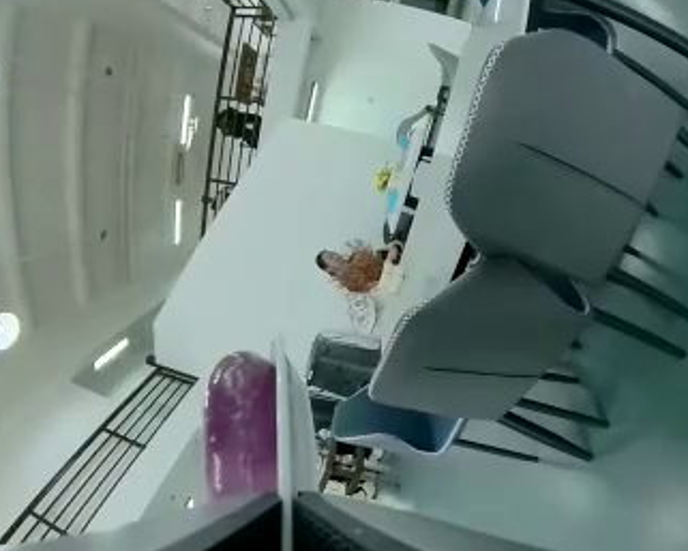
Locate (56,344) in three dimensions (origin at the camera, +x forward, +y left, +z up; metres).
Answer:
(4.802, 5.599, -1.112)

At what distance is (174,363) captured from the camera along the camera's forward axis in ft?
16.591

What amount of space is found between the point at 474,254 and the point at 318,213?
3.448 meters

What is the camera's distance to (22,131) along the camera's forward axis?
12.429 ft

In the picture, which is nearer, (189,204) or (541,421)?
(541,421)

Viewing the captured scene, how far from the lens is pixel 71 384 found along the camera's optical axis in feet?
13.760

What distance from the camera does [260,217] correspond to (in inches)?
161.98

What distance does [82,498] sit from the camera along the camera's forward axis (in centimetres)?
263.4

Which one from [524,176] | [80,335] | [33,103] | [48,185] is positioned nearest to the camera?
[524,176]

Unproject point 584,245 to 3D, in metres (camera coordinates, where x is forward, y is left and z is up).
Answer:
(0.579, -0.462, 0.074)

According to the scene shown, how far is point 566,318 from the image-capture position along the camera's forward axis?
0.625m

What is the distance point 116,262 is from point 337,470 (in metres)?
7.166

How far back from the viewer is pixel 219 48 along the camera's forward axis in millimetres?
6984

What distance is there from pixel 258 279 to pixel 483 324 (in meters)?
4.026

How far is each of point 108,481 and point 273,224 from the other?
4095 millimetres

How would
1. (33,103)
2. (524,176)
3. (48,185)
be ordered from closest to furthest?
(524,176) → (33,103) → (48,185)

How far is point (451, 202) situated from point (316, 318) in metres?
4.026

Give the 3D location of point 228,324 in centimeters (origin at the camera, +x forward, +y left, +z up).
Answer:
(466.1, 174.6, -71.5)

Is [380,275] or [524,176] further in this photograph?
[380,275]

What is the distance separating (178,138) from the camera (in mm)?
7675

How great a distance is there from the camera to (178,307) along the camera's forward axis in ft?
15.356

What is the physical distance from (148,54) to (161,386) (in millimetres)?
7030

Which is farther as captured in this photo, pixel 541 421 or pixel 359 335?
pixel 359 335
